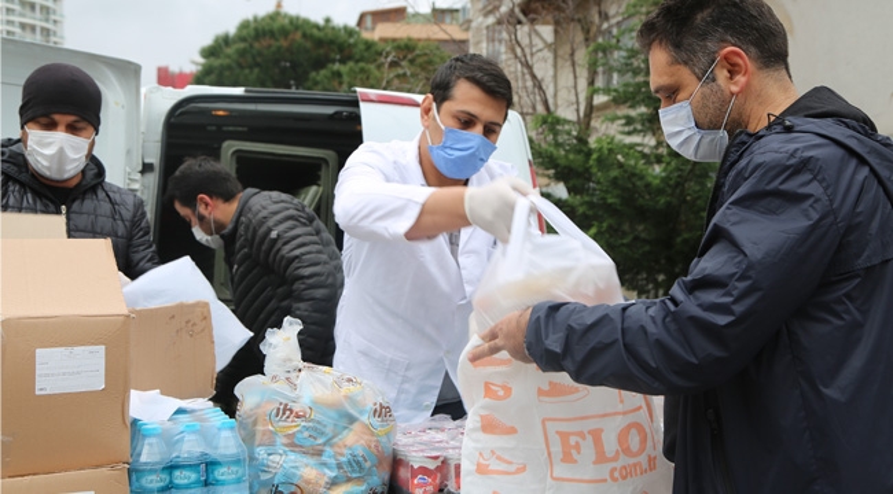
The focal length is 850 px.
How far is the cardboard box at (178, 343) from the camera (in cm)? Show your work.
Opposite edges: (179, 302), (179, 398)
True span ~ 23.0 cm
Span in the image = 398 - 302 = 96 px
Distance = focal length * true span / span in the image = 850 * 23.0 / 96 = 203.6 cm
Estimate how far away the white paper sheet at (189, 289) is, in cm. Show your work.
Opposite edges: (148, 271), (226, 366)
True span ~ 30.9 cm
Span in the image = sqrt((226 - 148)**2 + (366 - 271)**2) = 123 px
Distance = focal length * true span / span in the image = 850 * 30.9 / 123 = 213.5 cm
